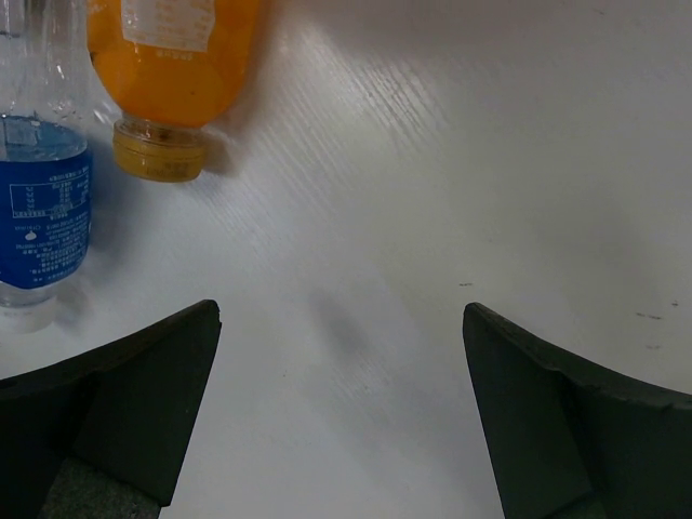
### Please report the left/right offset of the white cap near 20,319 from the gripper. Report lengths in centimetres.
It's 18.1 cm left.

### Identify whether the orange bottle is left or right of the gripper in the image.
I'm going with left.

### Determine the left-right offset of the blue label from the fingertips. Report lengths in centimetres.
About 13.5 cm left.

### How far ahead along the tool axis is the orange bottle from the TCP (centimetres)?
Roughly 8.0 cm.

